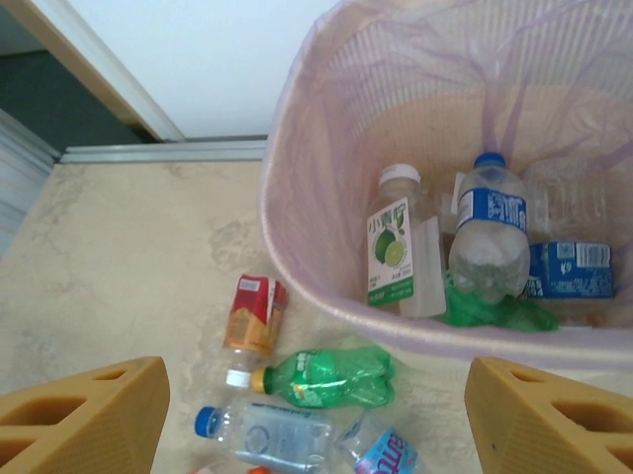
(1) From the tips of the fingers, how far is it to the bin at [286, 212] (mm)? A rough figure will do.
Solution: Around 142 mm.
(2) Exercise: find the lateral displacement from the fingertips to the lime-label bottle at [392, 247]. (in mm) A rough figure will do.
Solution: Right: 65 mm.
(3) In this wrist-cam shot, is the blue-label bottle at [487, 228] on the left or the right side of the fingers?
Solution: Right.
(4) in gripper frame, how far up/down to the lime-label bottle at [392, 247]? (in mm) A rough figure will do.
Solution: Down: 92 mm.
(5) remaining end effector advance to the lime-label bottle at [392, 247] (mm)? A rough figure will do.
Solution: Around 233 mm.
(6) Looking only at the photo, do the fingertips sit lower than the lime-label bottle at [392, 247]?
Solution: Yes.
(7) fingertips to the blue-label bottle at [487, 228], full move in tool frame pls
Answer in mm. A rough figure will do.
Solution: Right: 135 mm / down: 63 mm / forward: 212 mm.
